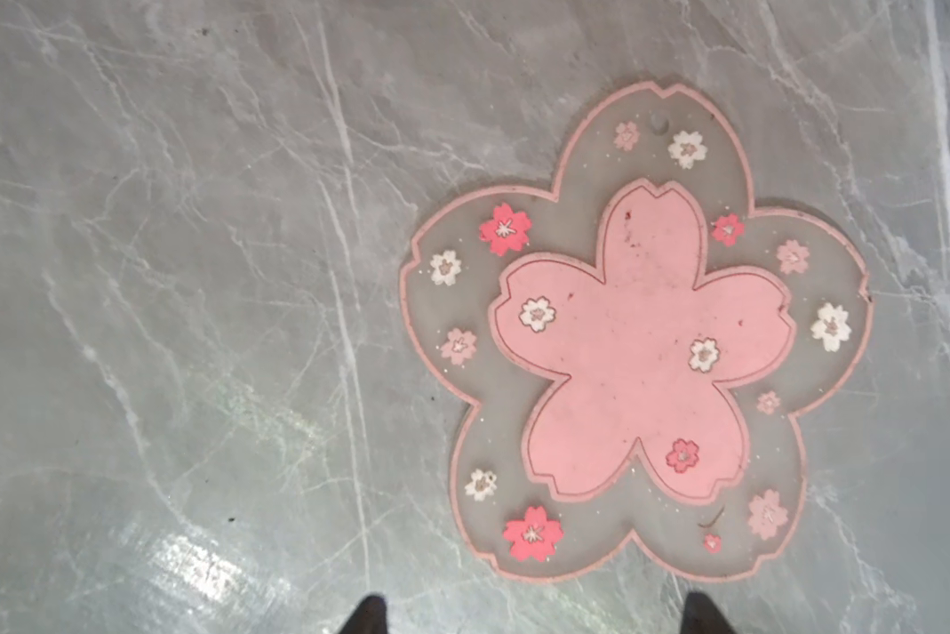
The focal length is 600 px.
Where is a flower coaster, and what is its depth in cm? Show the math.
Location: (635, 337)
Edges: (451, 488), (835, 229)
Apparent size = √((835 − 451)² + (488 − 229)²) = 463 px
Actual size ≈ 15.0 cm
Depth = focal length × actual size / apparent size = 600 × 15.0 / 463 = 19.4 cm
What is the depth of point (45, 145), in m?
0.170
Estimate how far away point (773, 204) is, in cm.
19.9
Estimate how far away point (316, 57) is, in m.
0.178
